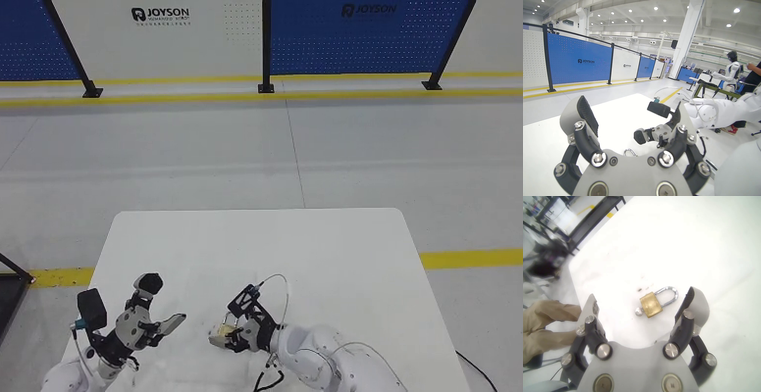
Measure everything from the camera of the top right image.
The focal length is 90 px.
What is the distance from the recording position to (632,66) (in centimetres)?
336.5

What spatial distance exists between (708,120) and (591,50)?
96.05 inches

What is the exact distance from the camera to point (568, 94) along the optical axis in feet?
5.61

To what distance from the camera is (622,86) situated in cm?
284.2

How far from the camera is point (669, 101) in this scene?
2718mm

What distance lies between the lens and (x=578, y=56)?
1.85m

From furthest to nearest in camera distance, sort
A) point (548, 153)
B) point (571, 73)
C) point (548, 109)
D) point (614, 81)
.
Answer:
point (614, 81) > point (571, 73) > point (548, 109) > point (548, 153)

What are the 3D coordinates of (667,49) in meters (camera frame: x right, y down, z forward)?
(2.113, -3.306, 5.799)

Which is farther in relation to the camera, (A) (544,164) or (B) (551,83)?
(B) (551,83)

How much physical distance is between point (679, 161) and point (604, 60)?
102.44 inches

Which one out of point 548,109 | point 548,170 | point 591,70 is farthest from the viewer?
point 591,70

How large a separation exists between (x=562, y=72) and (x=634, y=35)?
19.606 ft

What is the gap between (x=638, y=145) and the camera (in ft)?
1.22

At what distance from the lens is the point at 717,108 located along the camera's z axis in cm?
26.7

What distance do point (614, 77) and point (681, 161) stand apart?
2901 millimetres

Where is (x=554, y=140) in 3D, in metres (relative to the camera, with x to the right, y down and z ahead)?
(-0.303, 0.153, 0.309)

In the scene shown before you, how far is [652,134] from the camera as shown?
30.4cm

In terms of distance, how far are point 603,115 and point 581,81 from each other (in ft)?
6.72

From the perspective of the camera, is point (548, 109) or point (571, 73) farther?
point (571, 73)

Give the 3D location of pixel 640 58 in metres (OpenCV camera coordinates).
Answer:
(0.189, -1.620, 3.489)

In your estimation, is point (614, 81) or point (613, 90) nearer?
point (613, 90)

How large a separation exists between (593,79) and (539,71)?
3.583ft

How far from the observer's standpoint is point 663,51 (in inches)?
233.42
